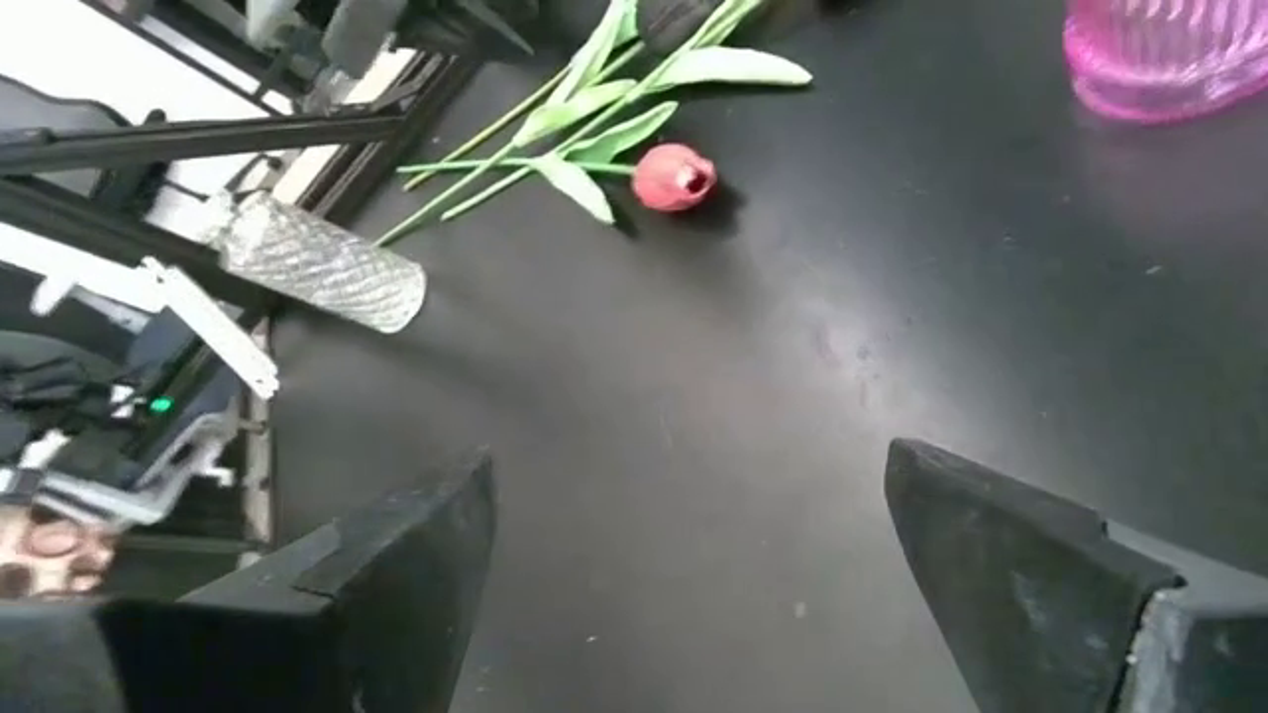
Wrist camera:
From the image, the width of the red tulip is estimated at 4.2 centimetres.
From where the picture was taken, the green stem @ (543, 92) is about 45.3 centimetres away.
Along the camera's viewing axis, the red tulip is 30.3 centimetres out.
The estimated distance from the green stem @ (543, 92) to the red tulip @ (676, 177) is 20.1 centimetres.
